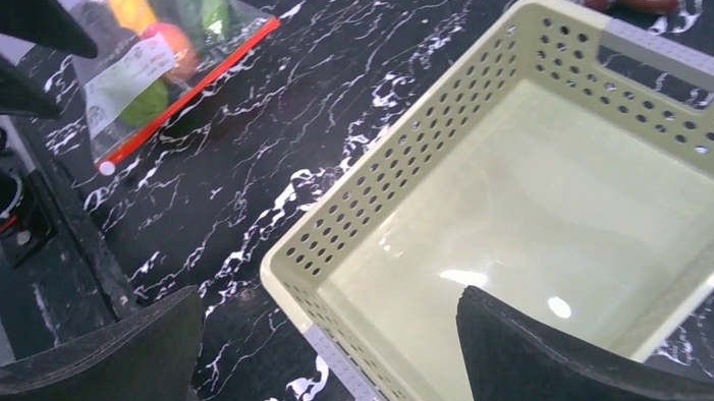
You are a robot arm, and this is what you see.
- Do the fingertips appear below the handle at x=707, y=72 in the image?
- Yes.
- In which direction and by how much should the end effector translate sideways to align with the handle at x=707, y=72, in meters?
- Approximately 0.227 m to the right.
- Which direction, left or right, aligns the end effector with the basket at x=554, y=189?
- From what I can see, right.
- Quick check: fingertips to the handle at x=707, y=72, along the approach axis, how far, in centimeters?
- Roughly 16.0 cm.
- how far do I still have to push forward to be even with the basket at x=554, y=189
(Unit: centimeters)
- 16.9 cm from the fingertips.
